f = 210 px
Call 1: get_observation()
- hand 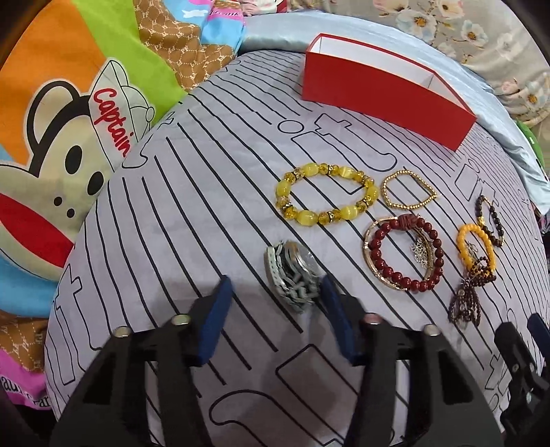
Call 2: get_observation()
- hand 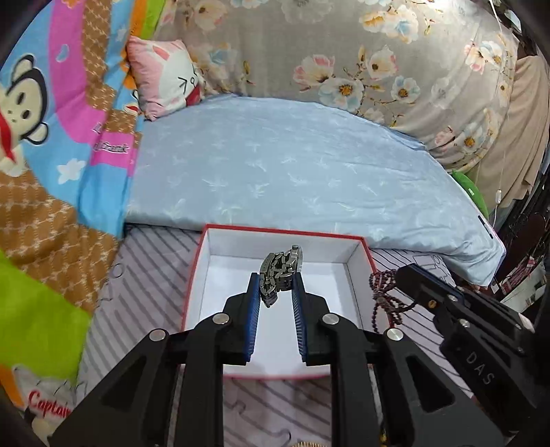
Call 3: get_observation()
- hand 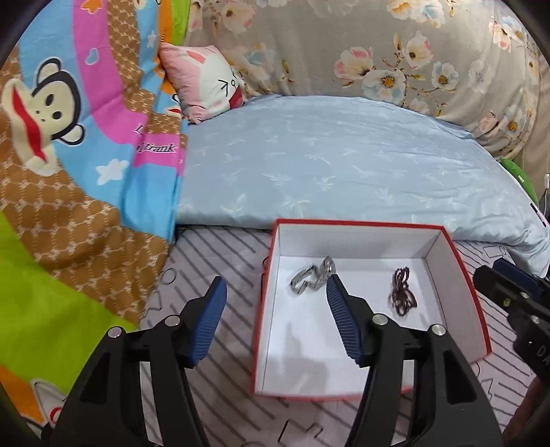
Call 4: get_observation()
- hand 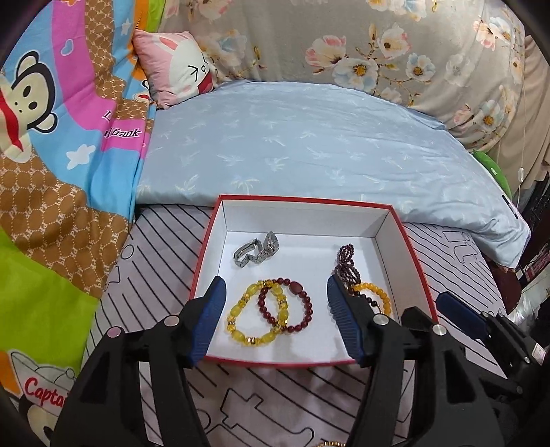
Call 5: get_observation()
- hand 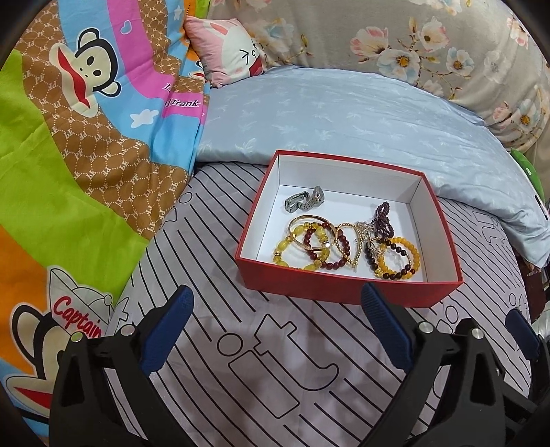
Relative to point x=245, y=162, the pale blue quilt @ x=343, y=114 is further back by 95 mm.
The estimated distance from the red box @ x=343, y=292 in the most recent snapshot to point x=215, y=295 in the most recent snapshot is 135 mm.
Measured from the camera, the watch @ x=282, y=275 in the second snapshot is 125 mm away.
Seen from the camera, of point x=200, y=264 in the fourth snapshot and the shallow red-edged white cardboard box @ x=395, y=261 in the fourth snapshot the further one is the shallow red-edged white cardboard box @ x=395, y=261 in the fourth snapshot.
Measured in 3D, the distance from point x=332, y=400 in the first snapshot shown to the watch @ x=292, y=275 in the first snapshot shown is 83 mm.
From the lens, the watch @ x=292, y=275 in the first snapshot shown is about 118 mm away.
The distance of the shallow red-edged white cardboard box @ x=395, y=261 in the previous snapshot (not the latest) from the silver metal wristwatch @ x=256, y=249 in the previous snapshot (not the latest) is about 181 mm.
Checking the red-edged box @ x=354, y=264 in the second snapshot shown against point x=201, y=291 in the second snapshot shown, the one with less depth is point x=201, y=291 in the second snapshot shown.
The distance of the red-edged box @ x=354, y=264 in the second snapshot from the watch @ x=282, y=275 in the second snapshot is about 225 mm.
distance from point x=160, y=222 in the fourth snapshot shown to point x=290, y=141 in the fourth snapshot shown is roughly 301 mm
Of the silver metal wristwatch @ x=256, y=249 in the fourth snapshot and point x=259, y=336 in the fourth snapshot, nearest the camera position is point x=259, y=336 in the fourth snapshot.
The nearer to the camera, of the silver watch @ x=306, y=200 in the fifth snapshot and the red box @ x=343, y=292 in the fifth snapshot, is the red box.
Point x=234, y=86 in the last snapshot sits 644 mm from the camera.
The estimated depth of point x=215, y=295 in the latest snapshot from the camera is 218 mm.
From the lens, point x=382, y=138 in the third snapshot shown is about 527 mm away.
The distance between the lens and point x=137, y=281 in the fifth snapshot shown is 223 mm.
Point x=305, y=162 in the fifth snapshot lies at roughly 293 mm from the camera.
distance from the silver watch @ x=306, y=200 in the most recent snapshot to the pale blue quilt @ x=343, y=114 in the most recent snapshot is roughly 307 mm
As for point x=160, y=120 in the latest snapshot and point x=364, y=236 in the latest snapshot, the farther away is point x=160, y=120 in the latest snapshot.
